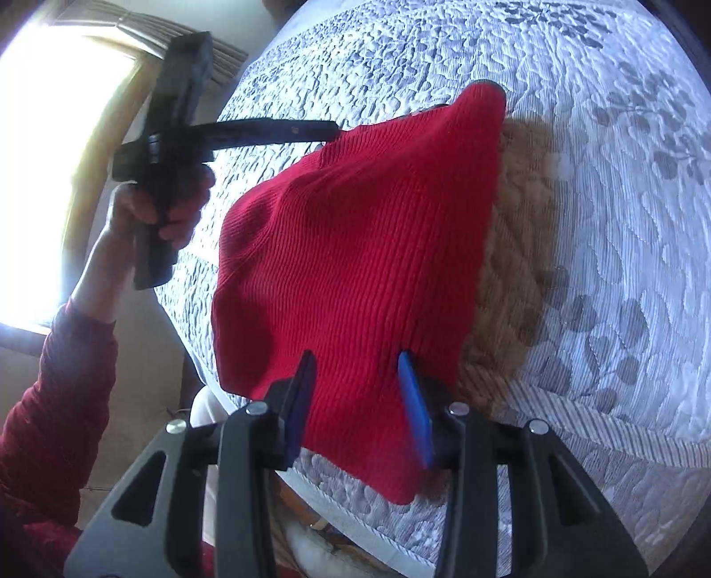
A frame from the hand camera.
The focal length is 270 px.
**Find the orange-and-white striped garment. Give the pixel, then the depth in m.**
no orange-and-white striped garment in this image

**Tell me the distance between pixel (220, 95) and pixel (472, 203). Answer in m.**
1.36 metres

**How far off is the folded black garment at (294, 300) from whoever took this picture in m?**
not in frame

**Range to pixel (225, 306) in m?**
0.23 metres

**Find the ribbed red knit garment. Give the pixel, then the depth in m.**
(355, 249), 0.16 metres

